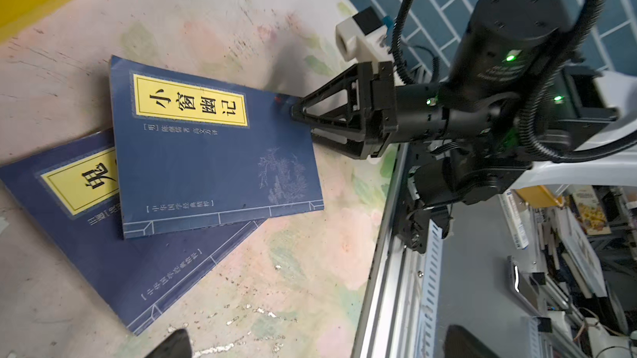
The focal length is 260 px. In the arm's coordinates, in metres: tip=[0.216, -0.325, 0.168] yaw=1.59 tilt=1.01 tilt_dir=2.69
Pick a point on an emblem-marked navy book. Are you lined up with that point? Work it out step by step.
Emblem-marked navy book: at (217, 162)
Spot straight below the gripper: (201, 320)
Gap right in the picture ≈ -0.011 m (as if seen from straight overhead; perspective puts the point's pixel right of the landing spot)
Gap up in the picture ≈ 0.120 m
Picture right, in the arm's axes = (cos(yaw), sin(yaw)) = (cos(1.59), sin(1.59)) = (-0.019, 1.000)
Picture up, in the arm's axes = (-sin(yaw), cos(yaw)) = (-1.000, -0.019)
Move = gap right × picture right + gap up × picture up = -0.011 × (-0.019, 1.000) + 0.120 × (-1.000, -0.019) = (-0.120, -0.013) m
Target = tip + move = (0.216, -0.325) + (-0.120, -0.013) = (0.096, -0.338) m
Length of the move = √((-0.120)² + (-0.013)²) = 0.121 m
Lined up (within 0.02 m)? 0.121 ≥ 0.02, so no
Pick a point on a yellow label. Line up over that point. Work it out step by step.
Yellow label: at (165, 99)
Spot straight below the gripper: (201, 320)
Gap right in the picture ≈ -0.060 m
Gap up in the picture ≈ 0.156 m
Picture right, in the arm's axes = (cos(yaw), sin(yaw)) = (cos(1.59), sin(1.59)) = (-0.019, 1.000)
Picture up, in the arm's axes = (-sin(yaw), cos(yaw)) = (-1.000, -0.019)
Move = gap right × picture right + gap up × picture up = -0.060 × (-0.019, 1.000) + 0.156 × (-1.000, -0.019) = (-0.155, -0.063) m
Target = tip + move = (0.216, -0.325) + (-0.155, -0.063) = (0.061, -0.388) m
Length of the move = √((-0.155)² + (-0.063)²) = 0.167 m
Already lined up (within 0.02 m)? 0.167 ≥ 0.02, so no
